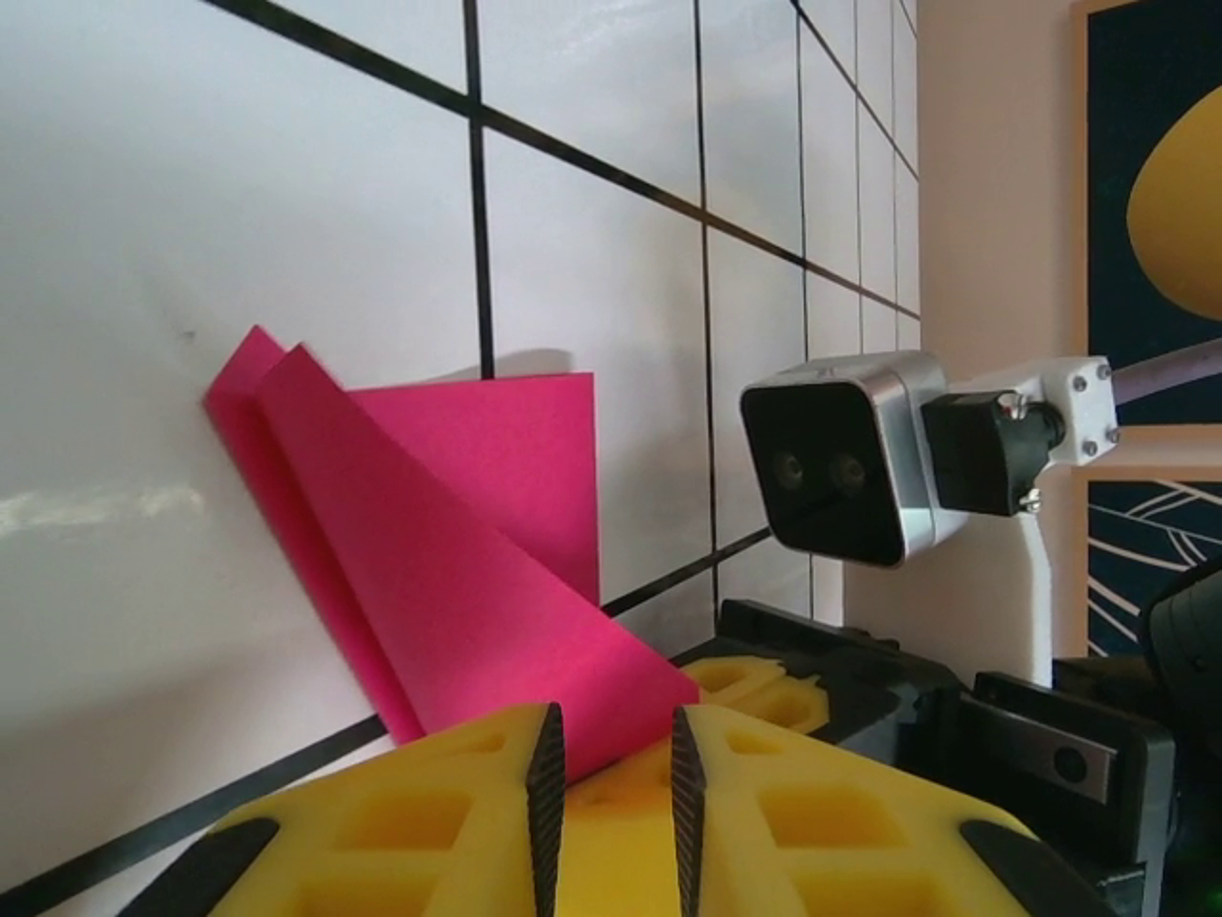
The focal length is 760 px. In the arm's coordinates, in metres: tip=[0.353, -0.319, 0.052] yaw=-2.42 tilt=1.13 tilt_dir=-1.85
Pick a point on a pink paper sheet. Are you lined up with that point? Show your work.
Pink paper sheet: pixel (451, 574)
Going straight down, the gripper lands at: (406, 699)
Offset right in the picture: about 0.002 m
Offset up in the picture: about 0.019 m
Picture right, in the arm's axes = (cos(yaw), sin(yaw)) = (cos(-2.42), sin(-2.42)) = (-0.751, -0.661)
Picture up, in the arm's axes = (-sin(yaw), cos(yaw)) = (0.661, -0.751)
Move = offset right * picture right + offset up * picture up = 0.002 * (-0.751, -0.661) + 0.019 * (0.661, -0.751) = (0.011, -0.016) m
New position = tip + move = (0.353, -0.319) + (0.011, -0.016) = (0.364, -0.335) m
Length of the move = sqrt(0.011^2 + (-0.016)^2) = 0.019 m
Lined up (within 0.02 m)? 0.019 < 0.02, so yes
